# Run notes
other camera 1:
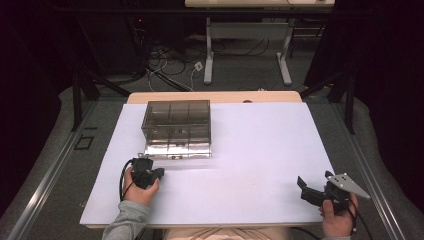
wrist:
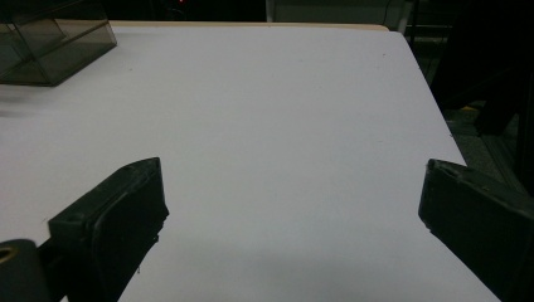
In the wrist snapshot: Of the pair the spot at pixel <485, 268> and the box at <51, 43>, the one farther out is the box at <51, 43>.
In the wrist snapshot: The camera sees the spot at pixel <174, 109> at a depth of 26.5 centimeters.
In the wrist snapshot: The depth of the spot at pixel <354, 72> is 30.4 centimeters.
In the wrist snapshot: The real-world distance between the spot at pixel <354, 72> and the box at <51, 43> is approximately 34.3 centimeters.
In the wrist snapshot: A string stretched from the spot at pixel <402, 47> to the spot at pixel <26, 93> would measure 45.0 centimeters.
